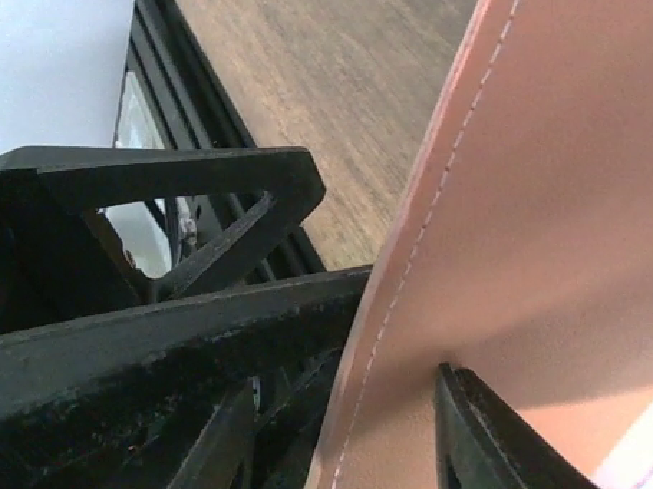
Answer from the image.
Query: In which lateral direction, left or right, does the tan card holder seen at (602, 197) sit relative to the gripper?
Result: Right.
